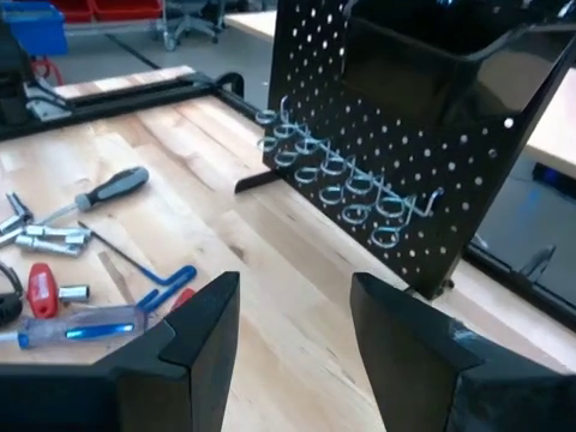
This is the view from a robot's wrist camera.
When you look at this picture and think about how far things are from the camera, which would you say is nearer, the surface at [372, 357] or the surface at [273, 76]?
surface at [372, 357]
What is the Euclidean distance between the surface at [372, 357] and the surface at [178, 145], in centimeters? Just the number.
59.7
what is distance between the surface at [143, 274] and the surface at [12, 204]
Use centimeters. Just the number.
21.2
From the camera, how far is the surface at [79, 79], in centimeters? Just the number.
278.0
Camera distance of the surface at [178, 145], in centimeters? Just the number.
63.3
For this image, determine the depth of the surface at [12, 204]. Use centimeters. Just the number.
46.3
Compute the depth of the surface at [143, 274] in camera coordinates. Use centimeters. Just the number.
41.3
